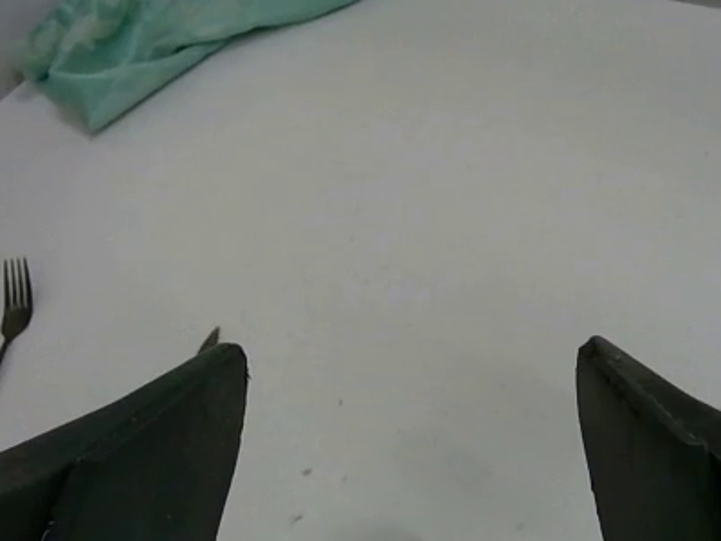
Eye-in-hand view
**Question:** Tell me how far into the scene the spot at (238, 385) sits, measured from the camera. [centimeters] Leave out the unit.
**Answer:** 14.7

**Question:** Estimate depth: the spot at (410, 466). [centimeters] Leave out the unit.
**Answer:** 41.0

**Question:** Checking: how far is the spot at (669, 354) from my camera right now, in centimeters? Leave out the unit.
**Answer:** 40.0

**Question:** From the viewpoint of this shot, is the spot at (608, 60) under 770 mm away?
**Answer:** Yep.

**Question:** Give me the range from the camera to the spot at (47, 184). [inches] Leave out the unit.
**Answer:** 25.7

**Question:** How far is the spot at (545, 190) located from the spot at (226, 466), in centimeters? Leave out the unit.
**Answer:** 40.1

